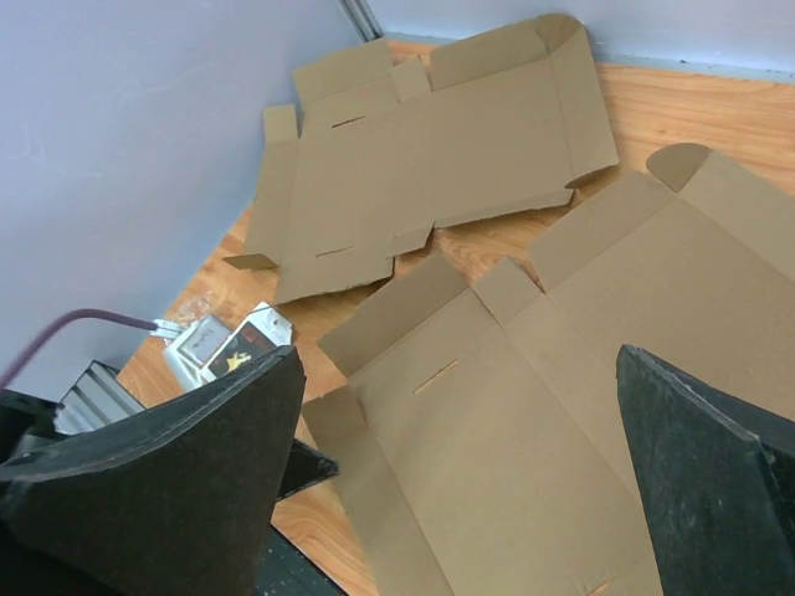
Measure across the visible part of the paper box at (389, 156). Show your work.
True size ≈ 52.7 cm
Edge pixels: (255, 195), (602, 96)
Size in the image = √((602 - 255)² + (195 - 96)²) = 361 px
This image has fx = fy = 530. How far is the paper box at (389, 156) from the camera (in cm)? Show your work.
Distance from the camera = focal length × true size / size in the image = 530 × 52.7 / 361 = 77.4 cm
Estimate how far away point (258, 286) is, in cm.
75.2
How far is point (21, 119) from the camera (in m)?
0.640
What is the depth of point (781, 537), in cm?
7.2
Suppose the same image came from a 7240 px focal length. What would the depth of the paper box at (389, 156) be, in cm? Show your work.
Distance from the camera = focal length × true size / size in the image = 7240 × 52.7 / 361 = 1056.9 cm
